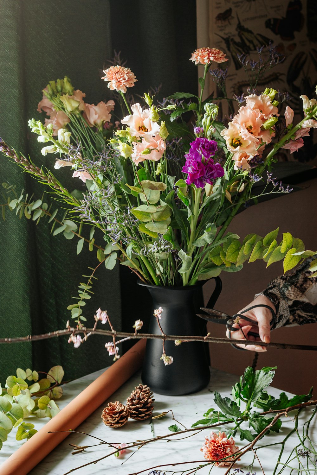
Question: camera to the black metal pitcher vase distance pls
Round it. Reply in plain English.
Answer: From the lens, the black metal pitcher vase is about 130 cm away.

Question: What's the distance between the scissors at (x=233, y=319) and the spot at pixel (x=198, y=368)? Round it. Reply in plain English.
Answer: A straight line from the scissors at (x=233, y=319) to the spot at pixel (x=198, y=368) would be 16 cm long.

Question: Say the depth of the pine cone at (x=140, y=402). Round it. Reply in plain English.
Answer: The image puts the pine cone at (x=140, y=402) at a depth of 125 cm.

